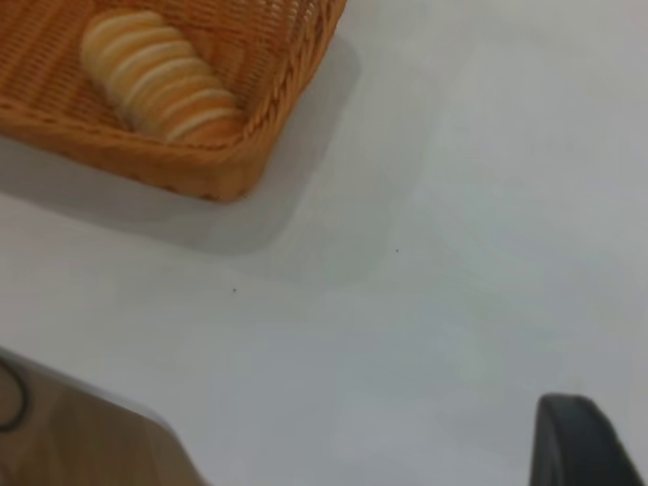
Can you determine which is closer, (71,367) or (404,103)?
(71,367)

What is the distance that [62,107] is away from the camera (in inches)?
20.91

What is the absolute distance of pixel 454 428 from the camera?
1.427ft

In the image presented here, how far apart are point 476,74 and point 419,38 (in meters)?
0.051

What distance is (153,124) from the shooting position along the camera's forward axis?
0.481 meters

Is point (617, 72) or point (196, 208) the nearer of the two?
point (196, 208)

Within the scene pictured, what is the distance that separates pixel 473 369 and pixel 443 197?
119 millimetres

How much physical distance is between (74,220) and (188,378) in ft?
0.429

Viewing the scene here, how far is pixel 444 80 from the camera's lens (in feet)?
1.861

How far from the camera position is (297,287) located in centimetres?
47.8

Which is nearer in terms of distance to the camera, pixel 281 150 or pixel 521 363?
pixel 521 363

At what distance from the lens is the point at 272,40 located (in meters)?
0.562

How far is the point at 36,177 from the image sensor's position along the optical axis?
51.4 cm

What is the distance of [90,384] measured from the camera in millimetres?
444

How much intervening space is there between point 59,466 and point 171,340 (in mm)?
950

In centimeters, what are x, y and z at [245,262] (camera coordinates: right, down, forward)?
(-4.8, 1.2, 48.5)

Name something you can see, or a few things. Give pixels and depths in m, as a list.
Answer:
- basket (297,63): 0.449 m

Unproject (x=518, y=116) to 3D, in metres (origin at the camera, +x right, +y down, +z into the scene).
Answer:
(0.134, -0.087, 0.553)
